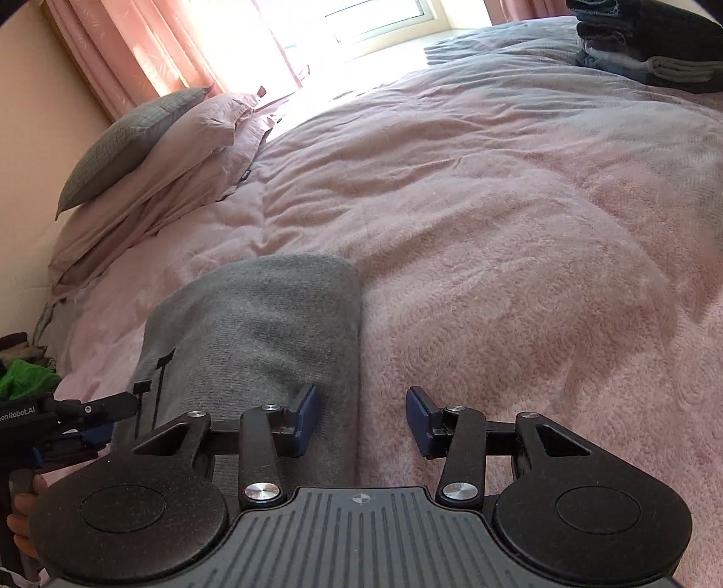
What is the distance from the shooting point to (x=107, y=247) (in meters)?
0.64

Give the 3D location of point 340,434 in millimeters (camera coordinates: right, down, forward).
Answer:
(-7, 50, 135)

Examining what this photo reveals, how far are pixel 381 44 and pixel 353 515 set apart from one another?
2700 millimetres

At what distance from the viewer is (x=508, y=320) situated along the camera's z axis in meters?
0.16

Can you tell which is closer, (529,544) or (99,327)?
(529,544)

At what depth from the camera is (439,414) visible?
0.328ft

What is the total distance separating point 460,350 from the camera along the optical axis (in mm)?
161

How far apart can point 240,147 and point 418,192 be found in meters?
0.47

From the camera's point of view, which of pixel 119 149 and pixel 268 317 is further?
pixel 119 149

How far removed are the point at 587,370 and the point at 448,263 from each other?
0.11m

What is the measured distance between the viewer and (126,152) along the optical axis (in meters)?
0.55

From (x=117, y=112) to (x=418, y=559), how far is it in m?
2.16

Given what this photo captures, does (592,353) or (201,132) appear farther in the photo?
(201,132)

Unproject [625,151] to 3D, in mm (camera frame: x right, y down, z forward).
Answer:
(214, -130, 180)

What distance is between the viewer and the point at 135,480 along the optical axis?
2.02 inches

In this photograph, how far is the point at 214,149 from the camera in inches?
20.58

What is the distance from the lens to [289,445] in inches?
3.72

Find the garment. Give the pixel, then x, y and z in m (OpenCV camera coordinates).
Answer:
(253, 326), at (-0.049, 0.005, 0.157)
